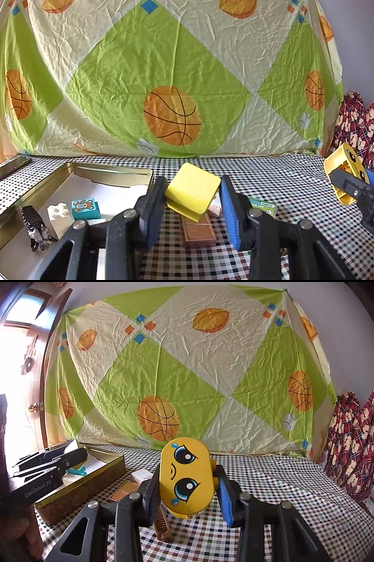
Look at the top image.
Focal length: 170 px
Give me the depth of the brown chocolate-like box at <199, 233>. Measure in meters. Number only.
0.202

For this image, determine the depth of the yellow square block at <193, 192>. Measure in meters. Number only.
0.104

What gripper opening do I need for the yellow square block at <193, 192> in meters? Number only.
0.029

